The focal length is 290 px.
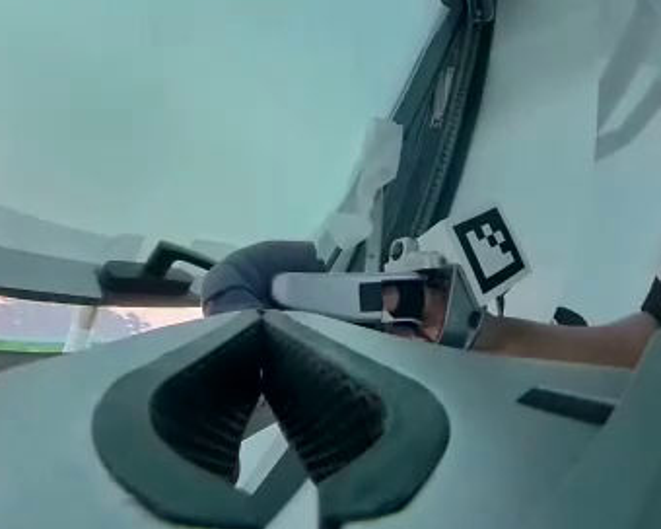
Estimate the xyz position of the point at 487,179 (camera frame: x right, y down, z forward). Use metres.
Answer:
(0.327, -0.154, 0.581)

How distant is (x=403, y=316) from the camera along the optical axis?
0.219 metres

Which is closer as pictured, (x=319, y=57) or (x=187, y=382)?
(x=187, y=382)

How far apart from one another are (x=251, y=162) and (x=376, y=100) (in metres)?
0.313

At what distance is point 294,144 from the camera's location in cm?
40.7

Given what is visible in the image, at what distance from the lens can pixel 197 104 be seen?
0.249 metres

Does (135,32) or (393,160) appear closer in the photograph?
(135,32)

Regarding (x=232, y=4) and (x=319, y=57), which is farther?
(x=319, y=57)

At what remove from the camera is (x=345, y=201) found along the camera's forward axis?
0.584 m

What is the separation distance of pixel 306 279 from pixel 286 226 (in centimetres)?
32.4

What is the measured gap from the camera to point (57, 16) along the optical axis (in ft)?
0.332

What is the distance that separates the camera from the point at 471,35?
0.540 metres

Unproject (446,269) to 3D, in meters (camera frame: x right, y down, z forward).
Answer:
(0.079, 0.006, 0.210)

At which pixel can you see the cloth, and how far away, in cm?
(259, 273), 21.0 cm

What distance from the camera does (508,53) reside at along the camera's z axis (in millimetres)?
548

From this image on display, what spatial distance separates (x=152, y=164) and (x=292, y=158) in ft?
0.730

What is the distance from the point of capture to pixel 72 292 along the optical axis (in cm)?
21.9

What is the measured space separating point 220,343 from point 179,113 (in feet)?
0.843
